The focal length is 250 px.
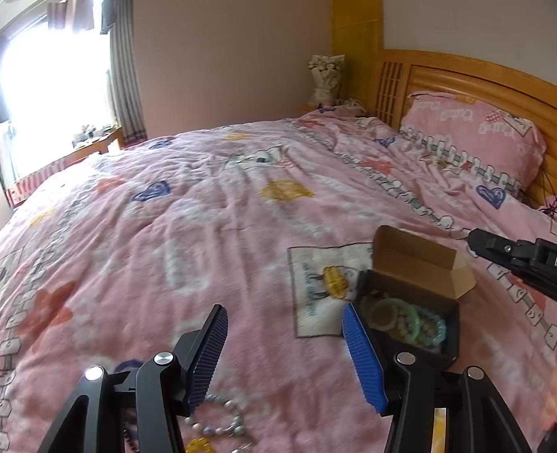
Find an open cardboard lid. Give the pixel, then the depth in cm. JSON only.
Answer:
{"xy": [415, 264], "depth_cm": 37.2}

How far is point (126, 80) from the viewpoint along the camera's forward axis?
65.24 inches

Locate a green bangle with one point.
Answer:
[395, 317]

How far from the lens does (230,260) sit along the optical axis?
39.3 cm

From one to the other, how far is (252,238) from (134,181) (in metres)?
0.539

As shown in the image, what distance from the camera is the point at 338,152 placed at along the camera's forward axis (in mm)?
891

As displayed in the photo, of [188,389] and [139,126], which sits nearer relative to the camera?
[188,389]

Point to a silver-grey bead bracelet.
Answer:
[220, 414]

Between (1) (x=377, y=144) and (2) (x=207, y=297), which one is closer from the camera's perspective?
(2) (x=207, y=297)

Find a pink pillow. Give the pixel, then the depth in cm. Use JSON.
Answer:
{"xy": [476, 133], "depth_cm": 67.9}

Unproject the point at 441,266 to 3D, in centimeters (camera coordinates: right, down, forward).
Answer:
(28.6, 6.4, 36.7)

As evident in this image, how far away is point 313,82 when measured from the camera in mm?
1711

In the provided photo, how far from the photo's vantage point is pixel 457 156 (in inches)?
30.65

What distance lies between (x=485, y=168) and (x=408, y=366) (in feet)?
3.158

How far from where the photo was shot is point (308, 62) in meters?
1.638

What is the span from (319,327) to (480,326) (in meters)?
0.257

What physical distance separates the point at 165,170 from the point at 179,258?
0.471 meters

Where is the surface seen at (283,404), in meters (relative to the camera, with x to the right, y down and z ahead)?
(0.005, 0.187, 0.216)

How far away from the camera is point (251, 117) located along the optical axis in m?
1.760

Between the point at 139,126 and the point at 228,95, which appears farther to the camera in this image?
the point at 139,126

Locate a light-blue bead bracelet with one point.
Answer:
(438, 329)

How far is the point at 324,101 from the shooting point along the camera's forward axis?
5.301 ft

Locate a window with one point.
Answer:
(53,105)
